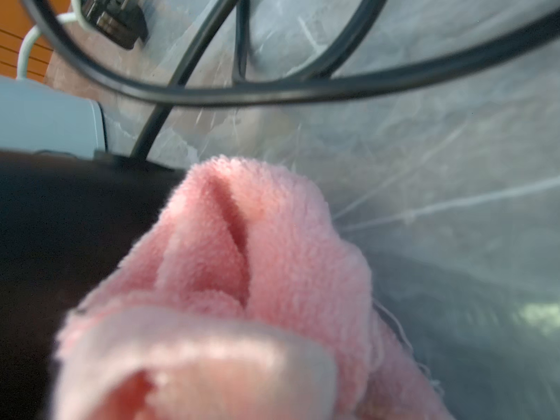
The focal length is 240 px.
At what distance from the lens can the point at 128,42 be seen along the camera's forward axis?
0.643 feet

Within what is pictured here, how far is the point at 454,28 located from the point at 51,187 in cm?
14.4

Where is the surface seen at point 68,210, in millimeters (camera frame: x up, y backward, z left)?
(0, -73, 68)

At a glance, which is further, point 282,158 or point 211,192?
point 282,158

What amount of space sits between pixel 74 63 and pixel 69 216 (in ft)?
0.16

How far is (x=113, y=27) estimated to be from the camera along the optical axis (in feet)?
0.60

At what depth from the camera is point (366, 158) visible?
9.8 cm

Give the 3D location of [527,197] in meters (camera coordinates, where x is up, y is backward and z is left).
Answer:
(0.003, -0.073, -0.073)

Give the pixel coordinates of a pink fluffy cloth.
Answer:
(250, 254)

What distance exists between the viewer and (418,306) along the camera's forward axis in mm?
89

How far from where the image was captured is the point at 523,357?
0.07 meters

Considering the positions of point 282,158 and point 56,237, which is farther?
point 282,158

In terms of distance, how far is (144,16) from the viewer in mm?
207

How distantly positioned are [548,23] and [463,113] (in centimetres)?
2.6

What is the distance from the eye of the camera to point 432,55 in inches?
3.37

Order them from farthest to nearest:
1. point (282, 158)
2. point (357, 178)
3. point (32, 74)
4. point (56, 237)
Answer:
point (32, 74) → point (282, 158) → point (357, 178) → point (56, 237)

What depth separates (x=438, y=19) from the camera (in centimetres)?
8.5

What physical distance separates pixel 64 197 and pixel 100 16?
0.610 feet
